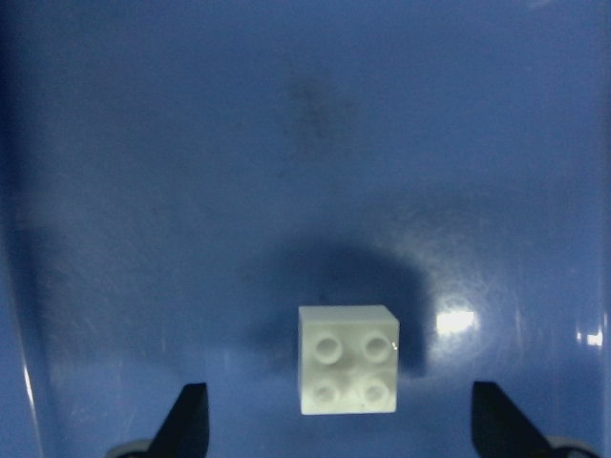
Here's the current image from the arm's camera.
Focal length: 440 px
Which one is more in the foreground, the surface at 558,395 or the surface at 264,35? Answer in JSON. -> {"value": "surface at 264,35"}
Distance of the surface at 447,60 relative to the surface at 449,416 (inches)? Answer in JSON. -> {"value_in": 6.1}
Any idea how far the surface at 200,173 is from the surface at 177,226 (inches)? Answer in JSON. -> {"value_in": 0.9}
